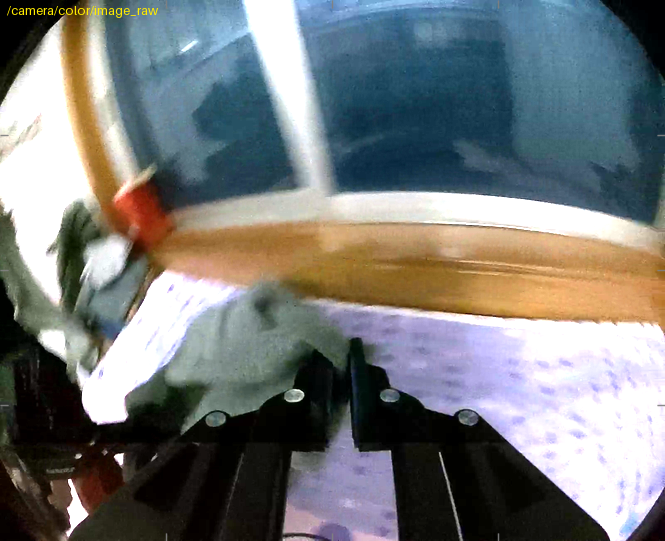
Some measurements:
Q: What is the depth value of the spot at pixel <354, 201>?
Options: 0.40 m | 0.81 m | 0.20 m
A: 0.40 m
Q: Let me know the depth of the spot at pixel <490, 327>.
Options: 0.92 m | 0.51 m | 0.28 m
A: 0.28 m
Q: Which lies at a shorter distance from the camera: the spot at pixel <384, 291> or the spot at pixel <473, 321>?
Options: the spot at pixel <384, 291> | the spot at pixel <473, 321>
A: the spot at pixel <473, 321>
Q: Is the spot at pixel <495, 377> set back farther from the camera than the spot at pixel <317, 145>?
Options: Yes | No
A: No
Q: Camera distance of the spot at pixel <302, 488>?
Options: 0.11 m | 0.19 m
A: 0.19 m
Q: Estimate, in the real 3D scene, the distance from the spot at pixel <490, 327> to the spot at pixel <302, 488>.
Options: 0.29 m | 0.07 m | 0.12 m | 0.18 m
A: 0.29 m
